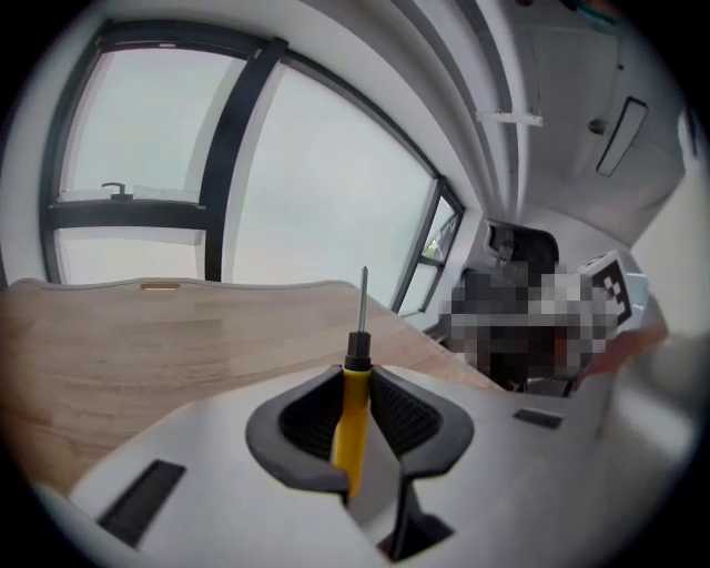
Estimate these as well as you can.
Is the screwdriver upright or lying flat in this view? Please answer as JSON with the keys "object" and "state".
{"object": "screwdriver", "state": "upright"}
How far into the scene is pixel (437, 161), counting from the camera? Measure in millimetres. Number only.
1189
the screwdriver at (353, 389) further than 200 millimeters from cam
Write 1 for yes and 0 for no.
0
Hey, which is nearer the camera, pixel (456, 205) or pixel (355, 371)?
pixel (355, 371)
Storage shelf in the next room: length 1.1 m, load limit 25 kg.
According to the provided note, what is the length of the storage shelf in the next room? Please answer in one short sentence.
The storage shelf is 1.1 m long.
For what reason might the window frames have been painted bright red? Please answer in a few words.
The window frames are dark, not red.
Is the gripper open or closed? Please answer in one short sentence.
The gripper is closed around the screwdriver.
nearer the camera? pixel (391, 208) or pixel (397, 434)
pixel (397, 434)
